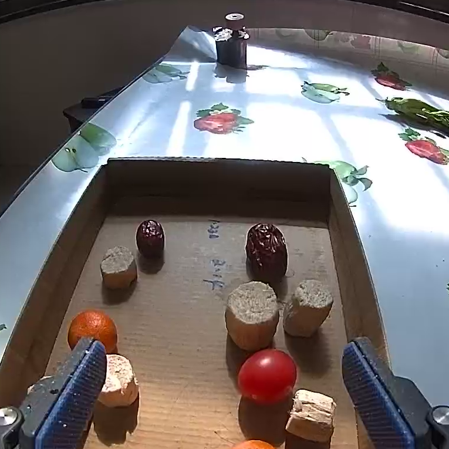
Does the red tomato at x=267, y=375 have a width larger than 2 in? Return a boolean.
false
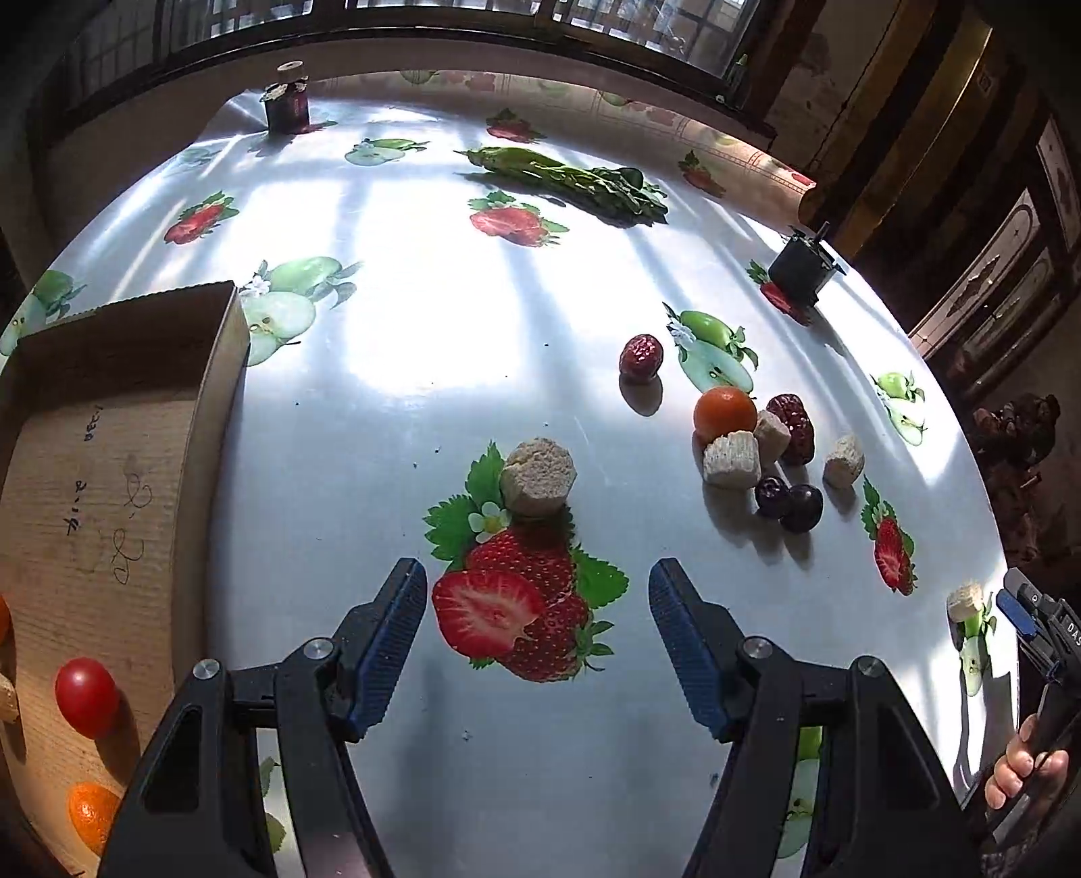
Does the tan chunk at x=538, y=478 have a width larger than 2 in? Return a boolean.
false
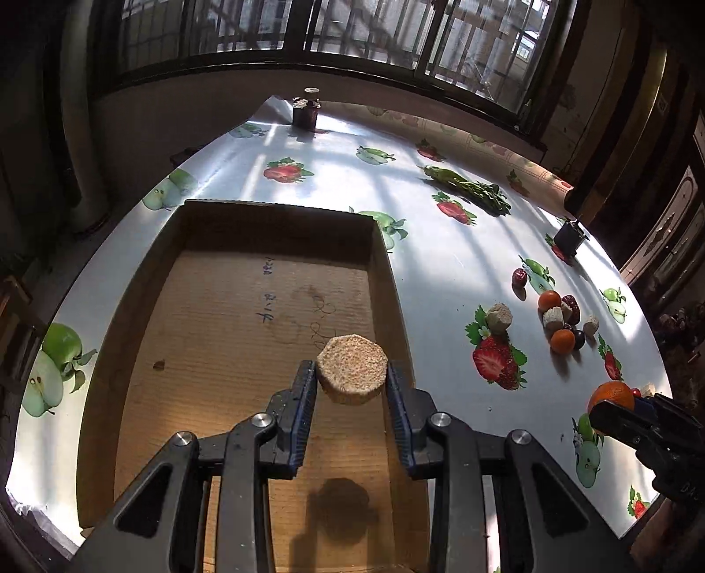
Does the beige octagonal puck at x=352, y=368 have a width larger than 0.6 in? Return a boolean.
true
